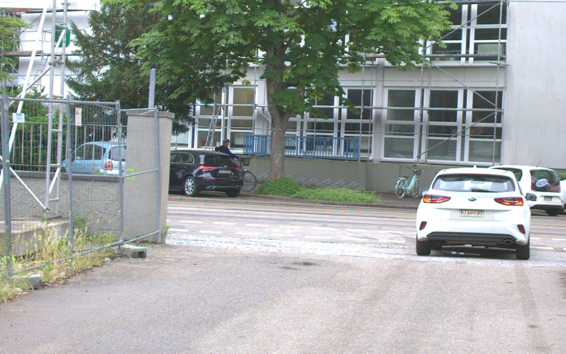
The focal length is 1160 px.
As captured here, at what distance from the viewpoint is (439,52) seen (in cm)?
4444

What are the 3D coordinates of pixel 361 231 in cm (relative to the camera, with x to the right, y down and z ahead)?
(161, 111, 2371)

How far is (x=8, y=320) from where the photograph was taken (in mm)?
9857

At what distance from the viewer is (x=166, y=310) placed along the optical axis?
10723 millimetres

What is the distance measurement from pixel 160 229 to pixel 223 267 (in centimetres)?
278

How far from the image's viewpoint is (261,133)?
47879 mm

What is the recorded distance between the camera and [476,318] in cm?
1081

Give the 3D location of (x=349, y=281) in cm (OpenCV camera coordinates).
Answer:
(78, 121, 1352)

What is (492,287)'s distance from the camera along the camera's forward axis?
44.0 feet

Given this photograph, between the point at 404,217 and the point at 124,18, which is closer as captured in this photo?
the point at 404,217

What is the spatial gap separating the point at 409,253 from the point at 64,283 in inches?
319

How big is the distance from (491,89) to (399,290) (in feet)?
106

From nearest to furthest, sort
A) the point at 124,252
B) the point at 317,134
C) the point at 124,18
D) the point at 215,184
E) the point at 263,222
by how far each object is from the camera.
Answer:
the point at 124,252 < the point at 263,222 < the point at 215,184 < the point at 124,18 < the point at 317,134

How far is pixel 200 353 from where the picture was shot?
8.74 m

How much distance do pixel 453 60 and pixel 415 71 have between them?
1.56 meters

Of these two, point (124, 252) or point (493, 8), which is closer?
point (124, 252)

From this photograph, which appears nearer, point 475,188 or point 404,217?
point 475,188

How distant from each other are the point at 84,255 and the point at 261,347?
15.9 ft

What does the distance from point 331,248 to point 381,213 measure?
33.6ft

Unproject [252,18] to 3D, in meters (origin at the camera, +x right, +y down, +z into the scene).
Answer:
(-0.91, -4.67, 34.27)

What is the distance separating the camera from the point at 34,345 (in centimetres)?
876

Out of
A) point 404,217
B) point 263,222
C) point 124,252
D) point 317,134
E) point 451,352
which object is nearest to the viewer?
point 451,352

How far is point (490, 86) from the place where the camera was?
4394cm
